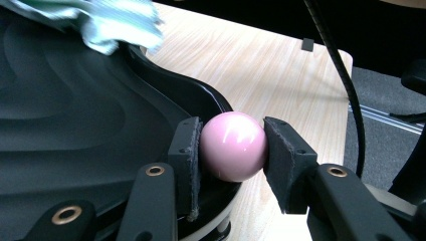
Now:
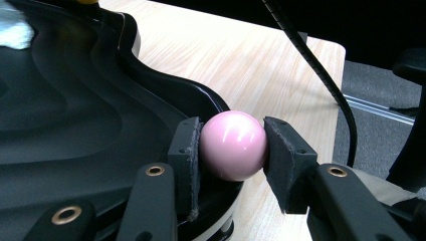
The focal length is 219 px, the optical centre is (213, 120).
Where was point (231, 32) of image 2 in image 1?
[237, 36]
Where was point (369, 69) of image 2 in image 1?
[369, 75]
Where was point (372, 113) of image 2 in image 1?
[372, 119]
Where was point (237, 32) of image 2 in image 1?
[243, 36]
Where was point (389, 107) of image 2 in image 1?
[389, 113]
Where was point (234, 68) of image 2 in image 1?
[240, 74]
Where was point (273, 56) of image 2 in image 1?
[280, 63]
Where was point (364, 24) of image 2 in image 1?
[366, 30]
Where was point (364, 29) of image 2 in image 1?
[366, 35]
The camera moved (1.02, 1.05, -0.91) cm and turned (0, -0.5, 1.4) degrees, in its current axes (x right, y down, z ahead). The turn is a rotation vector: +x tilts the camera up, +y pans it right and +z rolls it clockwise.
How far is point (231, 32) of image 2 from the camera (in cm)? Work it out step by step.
In image 1: (237, 36)
Lens distortion: small
Corrected for the turn = (237, 36) rotated by (0, 0.5, -1.4) degrees = (237, 35)
Shift in x = 237 - 231 = 6 px, too small to triangulate
Depth ≈ 44.6 cm
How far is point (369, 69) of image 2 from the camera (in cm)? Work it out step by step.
In image 1: (369, 75)
Lens distortion: small
Corrected for the turn = (369, 75) rotated by (0, 0.5, -1.4) degrees = (371, 71)
Shift in x = 371 - 369 = 2 px, too small to triangulate
Depth ≈ 148.4 cm
